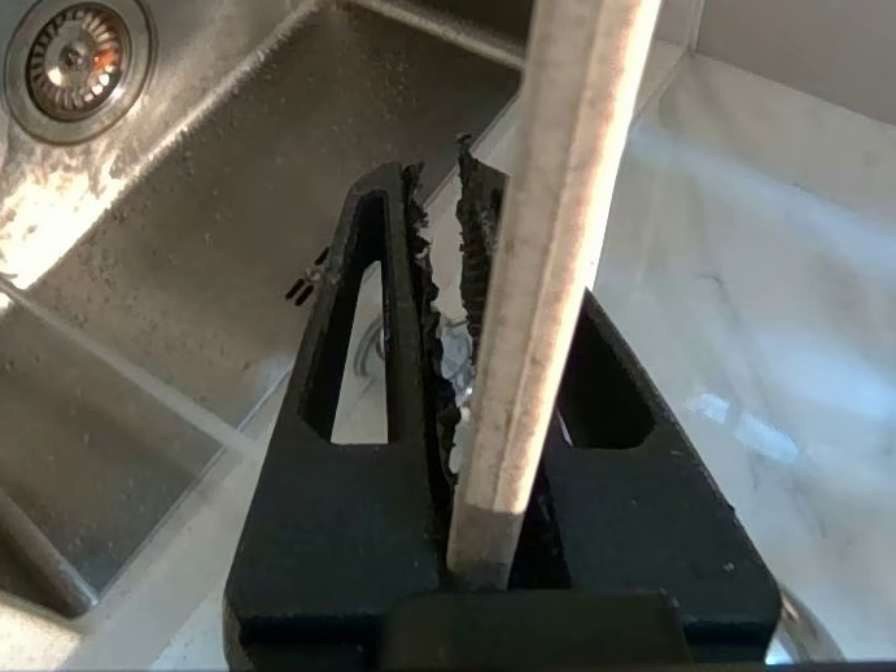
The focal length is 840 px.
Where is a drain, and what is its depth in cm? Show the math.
Pixel: (79, 49)
Edges: (18, 121), (137, 2)
Span in the image = sqrt((137 - 18)^2 + (121 - 2)^2) = 168 px
Real span: about 11.3 cm
Distance = focal length * real span / span in the image = 840 * 11.3 / 168 = 56.5 cm
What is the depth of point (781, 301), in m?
0.627
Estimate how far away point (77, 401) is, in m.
0.549
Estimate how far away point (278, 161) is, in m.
0.633
